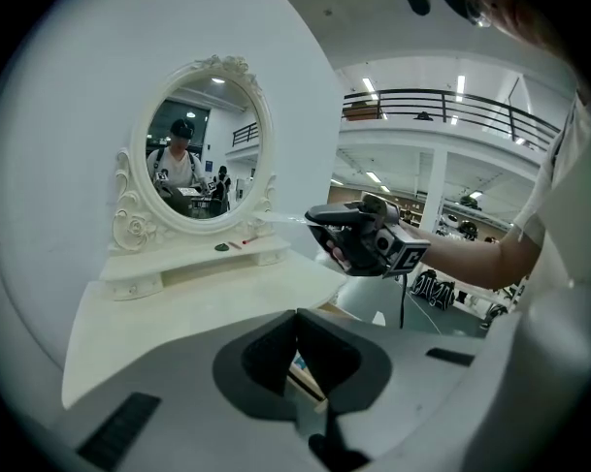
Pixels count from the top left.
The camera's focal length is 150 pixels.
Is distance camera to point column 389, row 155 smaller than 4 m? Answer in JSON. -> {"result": true}
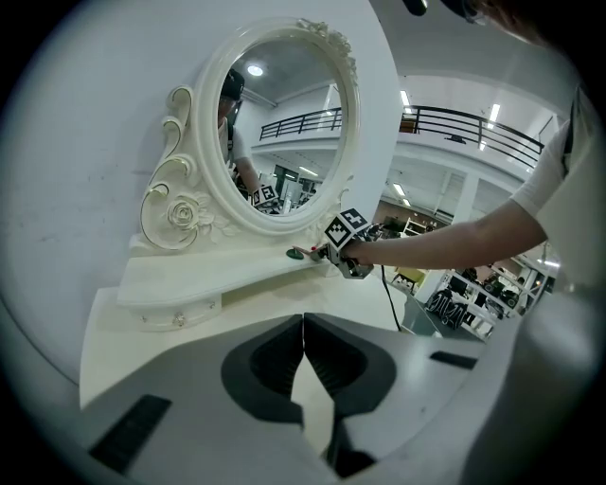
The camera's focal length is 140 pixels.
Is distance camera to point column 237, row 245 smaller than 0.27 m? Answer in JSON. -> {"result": false}
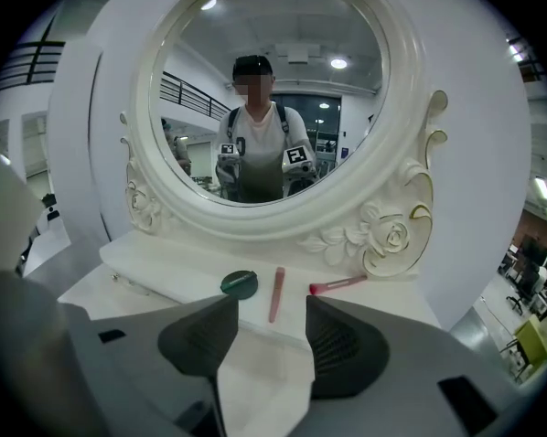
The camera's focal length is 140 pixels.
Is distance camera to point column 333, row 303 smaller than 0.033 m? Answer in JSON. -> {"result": false}
